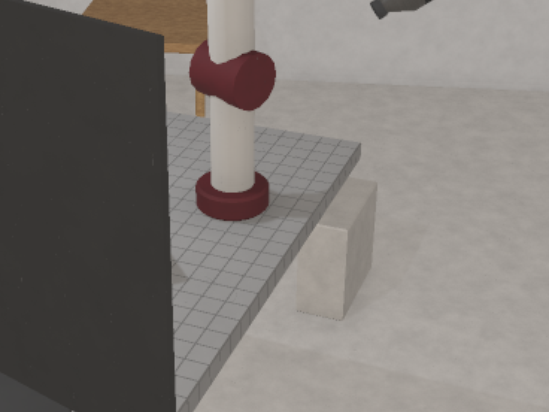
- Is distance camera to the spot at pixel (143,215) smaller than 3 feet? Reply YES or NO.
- YES
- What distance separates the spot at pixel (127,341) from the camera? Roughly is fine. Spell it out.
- three feet
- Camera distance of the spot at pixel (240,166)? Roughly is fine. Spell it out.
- five feet
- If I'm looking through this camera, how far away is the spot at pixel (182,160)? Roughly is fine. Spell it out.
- five feet
